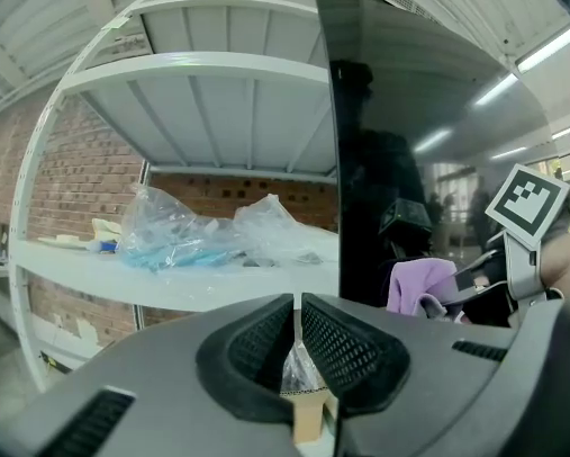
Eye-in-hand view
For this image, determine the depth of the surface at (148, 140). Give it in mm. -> 532mm
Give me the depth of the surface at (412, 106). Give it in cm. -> 18.8cm
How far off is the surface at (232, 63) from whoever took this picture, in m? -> 0.243m
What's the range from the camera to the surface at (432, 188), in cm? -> 19.4cm
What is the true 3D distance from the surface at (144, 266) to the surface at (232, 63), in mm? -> 396mm
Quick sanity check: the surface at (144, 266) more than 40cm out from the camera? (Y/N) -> N
